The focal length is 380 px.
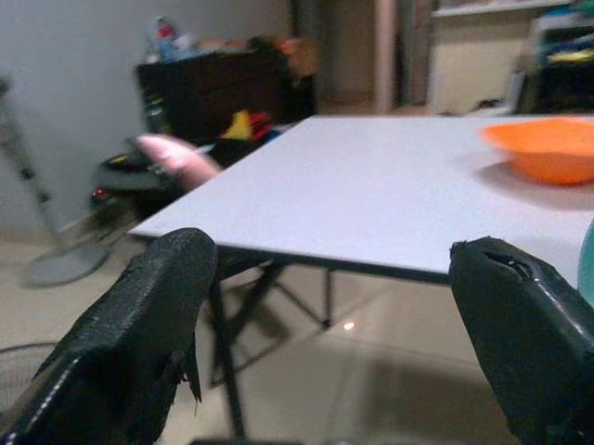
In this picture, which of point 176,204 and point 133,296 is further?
point 176,204

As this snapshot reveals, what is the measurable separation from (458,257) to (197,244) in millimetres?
65

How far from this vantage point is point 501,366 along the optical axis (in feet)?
0.253

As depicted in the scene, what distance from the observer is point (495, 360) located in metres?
0.079

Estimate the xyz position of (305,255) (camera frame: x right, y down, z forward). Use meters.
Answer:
(0.008, 0.030, 0.381)

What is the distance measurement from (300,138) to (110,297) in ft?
2.549

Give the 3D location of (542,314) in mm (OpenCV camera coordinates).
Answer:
(43, 15, 65)

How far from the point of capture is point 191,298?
0.282ft

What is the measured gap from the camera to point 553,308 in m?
0.064

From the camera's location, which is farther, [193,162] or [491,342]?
[193,162]

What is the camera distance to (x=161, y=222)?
492 mm

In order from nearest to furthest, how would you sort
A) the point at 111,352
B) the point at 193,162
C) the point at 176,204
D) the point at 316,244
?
the point at 111,352, the point at 316,244, the point at 176,204, the point at 193,162

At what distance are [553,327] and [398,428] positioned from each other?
0.973 metres

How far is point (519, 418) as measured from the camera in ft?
0.237

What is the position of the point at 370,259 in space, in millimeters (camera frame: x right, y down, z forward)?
(70, 32, 363)

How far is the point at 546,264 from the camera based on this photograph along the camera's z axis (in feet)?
0.242

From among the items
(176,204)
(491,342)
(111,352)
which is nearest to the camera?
(111,352)

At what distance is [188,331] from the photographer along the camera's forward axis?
0.084 metres

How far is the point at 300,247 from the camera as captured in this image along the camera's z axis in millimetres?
395

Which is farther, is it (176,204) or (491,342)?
(176,204)

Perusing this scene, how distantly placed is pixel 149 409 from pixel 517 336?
7.0 cm
